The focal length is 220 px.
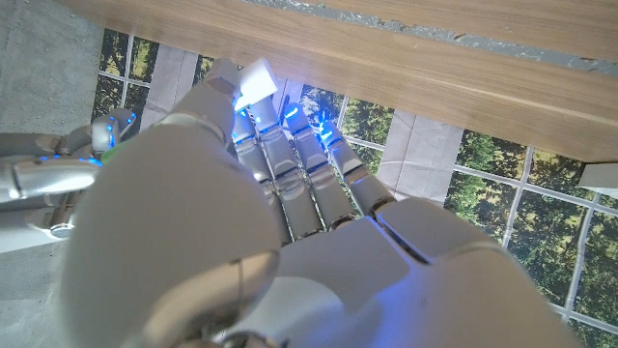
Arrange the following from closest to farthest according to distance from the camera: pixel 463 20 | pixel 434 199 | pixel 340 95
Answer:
pixel 463 20
pixel 434 199
pixel 340 95

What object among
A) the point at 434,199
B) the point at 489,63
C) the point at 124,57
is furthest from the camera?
the point at 124,57

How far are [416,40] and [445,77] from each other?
90 mm

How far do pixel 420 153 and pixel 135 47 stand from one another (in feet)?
2.871

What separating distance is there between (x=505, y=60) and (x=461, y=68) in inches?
1.78

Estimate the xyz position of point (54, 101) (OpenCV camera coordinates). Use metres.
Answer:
(-0.740, -0.210, 0.642)

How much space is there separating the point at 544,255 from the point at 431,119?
0.326m

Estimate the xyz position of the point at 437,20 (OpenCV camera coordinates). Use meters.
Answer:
(0.137, -0.148, 0.221)

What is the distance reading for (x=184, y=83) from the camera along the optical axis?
2.073ft

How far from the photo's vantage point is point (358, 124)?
514 millimetres

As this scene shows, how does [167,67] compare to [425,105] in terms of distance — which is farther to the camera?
[167,67]

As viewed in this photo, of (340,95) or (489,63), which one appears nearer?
(489,63)

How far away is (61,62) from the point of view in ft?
2.062

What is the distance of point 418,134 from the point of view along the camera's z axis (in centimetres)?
48.4

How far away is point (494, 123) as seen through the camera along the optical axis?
0.390 metres

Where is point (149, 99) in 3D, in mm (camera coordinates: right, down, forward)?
(-477, -226, 665)

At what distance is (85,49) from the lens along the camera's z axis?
0.665m

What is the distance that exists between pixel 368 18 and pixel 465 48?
4.49 inches

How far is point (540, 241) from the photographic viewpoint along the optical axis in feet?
1.404

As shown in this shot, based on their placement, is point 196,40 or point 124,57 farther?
point 124,57

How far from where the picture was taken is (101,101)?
0.711m

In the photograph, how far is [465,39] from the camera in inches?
9.09

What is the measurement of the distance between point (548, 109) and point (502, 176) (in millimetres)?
183
